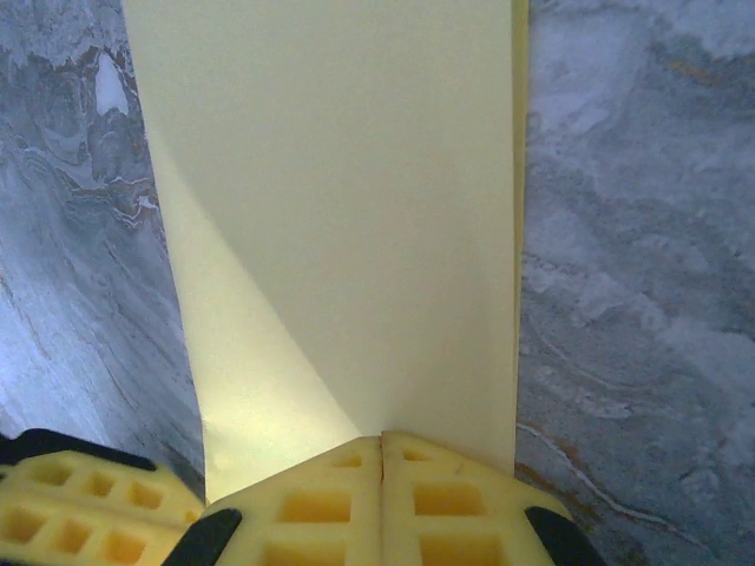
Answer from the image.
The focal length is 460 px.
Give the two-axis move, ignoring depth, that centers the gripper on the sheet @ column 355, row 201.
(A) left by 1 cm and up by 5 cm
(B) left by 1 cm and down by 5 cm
A
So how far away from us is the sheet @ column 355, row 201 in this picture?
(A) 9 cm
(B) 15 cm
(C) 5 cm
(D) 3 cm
A
